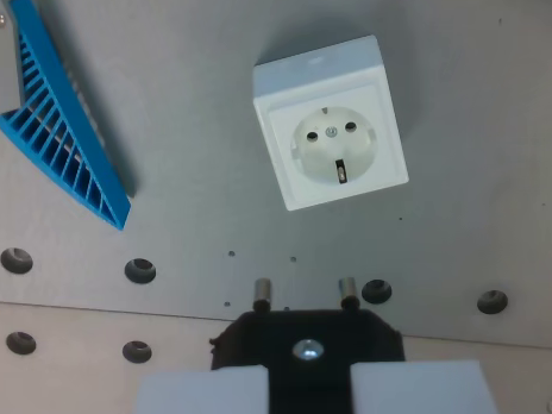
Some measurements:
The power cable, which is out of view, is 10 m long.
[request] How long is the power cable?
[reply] The power cable is 10 m long.
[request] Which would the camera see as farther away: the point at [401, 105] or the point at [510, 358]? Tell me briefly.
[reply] The point at [510, 358], I'd say.
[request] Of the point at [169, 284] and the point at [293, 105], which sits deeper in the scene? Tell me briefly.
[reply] The point at [169, 284].
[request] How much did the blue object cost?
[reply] Can't tell from the photo.
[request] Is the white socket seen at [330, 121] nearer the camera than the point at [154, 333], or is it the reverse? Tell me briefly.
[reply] The white socket seen at [330, 121], I think.
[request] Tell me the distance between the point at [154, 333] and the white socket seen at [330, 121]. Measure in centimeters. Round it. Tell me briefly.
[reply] About 19 cm, straight-line.
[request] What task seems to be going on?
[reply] A robot gripper seems to be positioned to approach or pick up an object on a metal table.
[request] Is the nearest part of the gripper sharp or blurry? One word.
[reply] Blurry
